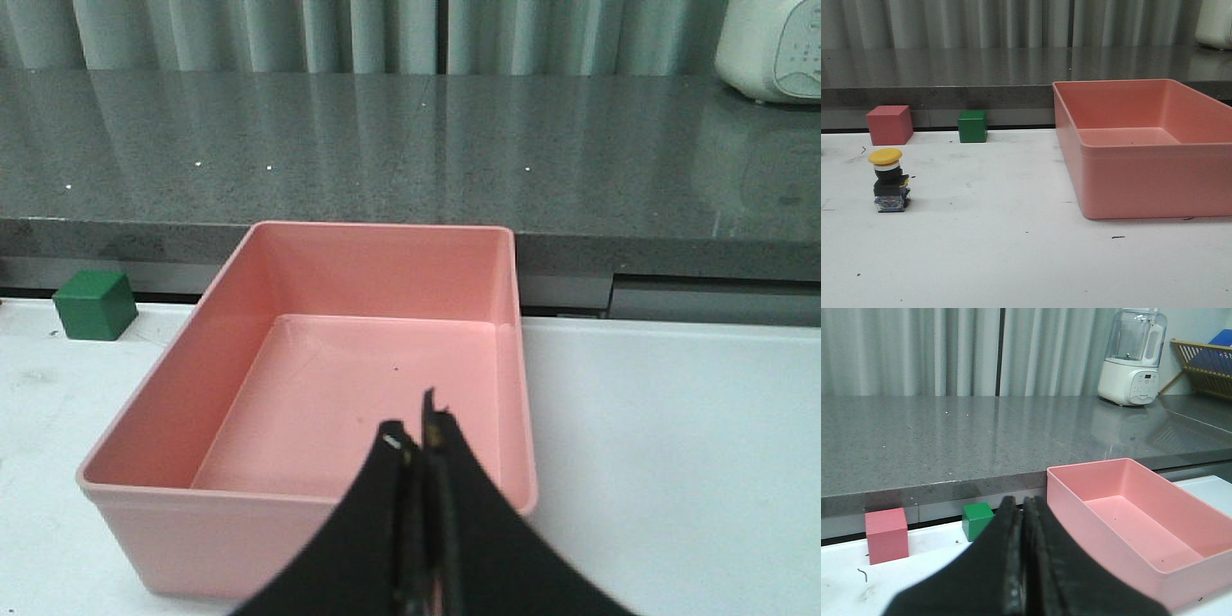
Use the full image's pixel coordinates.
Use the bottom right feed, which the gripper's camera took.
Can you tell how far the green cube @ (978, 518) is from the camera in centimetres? approx. 56.7 cm
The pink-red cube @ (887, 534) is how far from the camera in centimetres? approx. 49.8 cm
